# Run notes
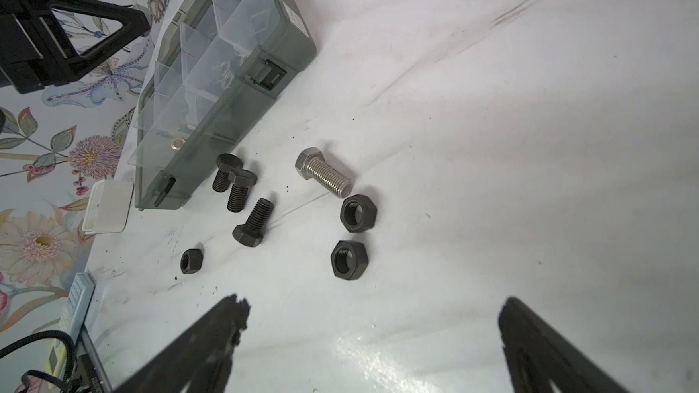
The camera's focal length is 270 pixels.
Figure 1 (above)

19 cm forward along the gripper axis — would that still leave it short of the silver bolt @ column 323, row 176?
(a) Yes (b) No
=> (b) No
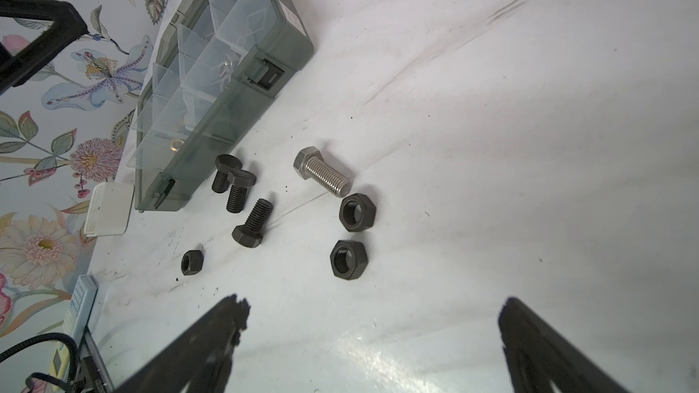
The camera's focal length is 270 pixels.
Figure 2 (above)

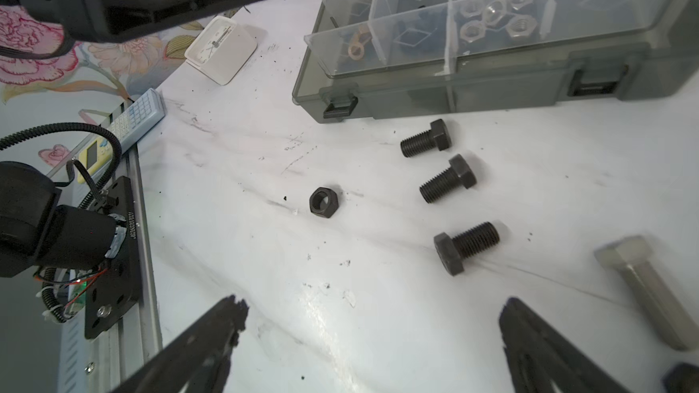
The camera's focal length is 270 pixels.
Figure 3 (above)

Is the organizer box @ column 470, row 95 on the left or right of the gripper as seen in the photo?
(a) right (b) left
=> (a) right
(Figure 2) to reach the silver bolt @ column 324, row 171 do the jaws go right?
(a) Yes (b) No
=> (b) No
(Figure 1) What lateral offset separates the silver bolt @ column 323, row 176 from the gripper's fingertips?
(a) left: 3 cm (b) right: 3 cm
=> (a) left: 3 cm
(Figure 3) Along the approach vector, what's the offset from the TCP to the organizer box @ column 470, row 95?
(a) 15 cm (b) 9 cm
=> (a) 15 cm
